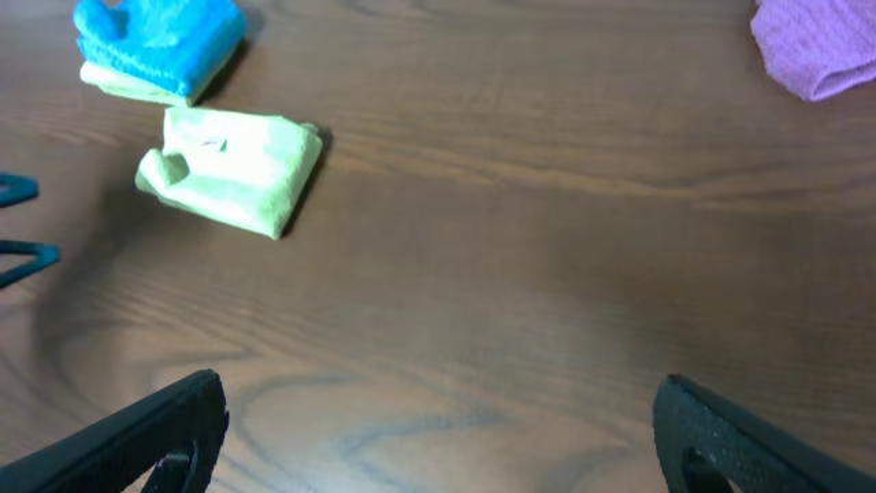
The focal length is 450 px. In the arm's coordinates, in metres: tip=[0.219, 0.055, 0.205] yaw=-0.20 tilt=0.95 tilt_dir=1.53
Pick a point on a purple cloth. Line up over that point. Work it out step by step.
Purple cloth: pixel (813, 33)
Where the gripper would land: (508, 460)
Error right in the picture: about 0.262 m
Error up in the picture: about 0.298 m
Picture right, in the arm's axes = (cos(yaw), sin(yaw)) = (cos(-0.20), sin(-0.20)) = (0.980, -0.199)
Picture up, in the arm's axes = (-sin(yaw), cos(yaw)) = (0.199, 0.980)
Move = error right * picture right + error up * picture up = 0.262 * (0.980, -0.199) + 0.298 * (0.199, 0.980) = (0.316, 0.240) m
New position = tip + move = (0.219, 0.055) + (0.316, 0.240) = (0.535, 0.295) m
Distance to move = sqrt(0.316^2 + 0.240^2) = 0.397 m
Lined up before moving (within 0.02 m)? 0.397 >= 0.02, so no
